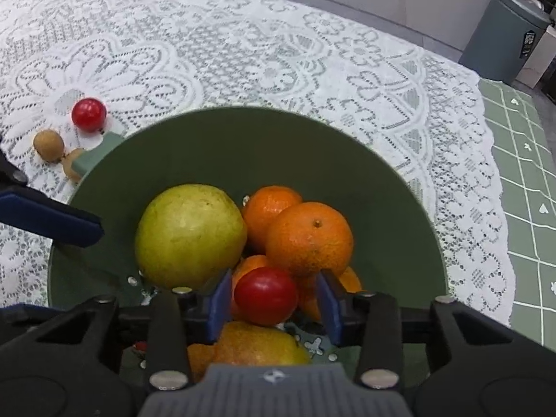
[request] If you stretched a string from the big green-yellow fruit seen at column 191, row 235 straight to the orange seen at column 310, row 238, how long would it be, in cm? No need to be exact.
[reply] 6 cm.
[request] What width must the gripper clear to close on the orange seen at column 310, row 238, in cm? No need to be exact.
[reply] 5 cm.
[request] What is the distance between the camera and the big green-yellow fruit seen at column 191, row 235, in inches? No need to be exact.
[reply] 7 in.
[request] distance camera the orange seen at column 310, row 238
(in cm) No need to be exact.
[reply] 18 cm.
